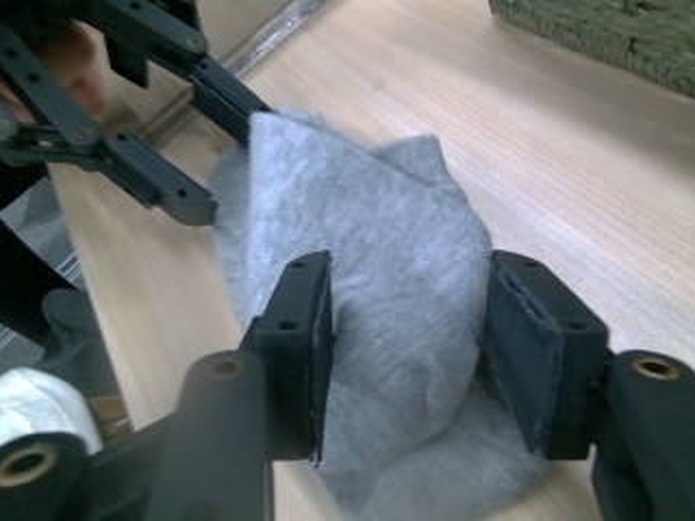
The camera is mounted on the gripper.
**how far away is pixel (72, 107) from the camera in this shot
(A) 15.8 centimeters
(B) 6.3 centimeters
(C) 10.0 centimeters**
(A)

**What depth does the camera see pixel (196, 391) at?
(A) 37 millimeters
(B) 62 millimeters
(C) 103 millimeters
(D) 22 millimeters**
(B)

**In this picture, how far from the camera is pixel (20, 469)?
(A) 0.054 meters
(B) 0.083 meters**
(A)

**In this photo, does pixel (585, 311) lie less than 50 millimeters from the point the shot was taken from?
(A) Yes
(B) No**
(B)

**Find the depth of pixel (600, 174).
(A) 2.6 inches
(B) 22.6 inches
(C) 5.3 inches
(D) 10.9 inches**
(C)

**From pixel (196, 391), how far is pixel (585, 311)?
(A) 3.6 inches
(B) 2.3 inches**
(B)

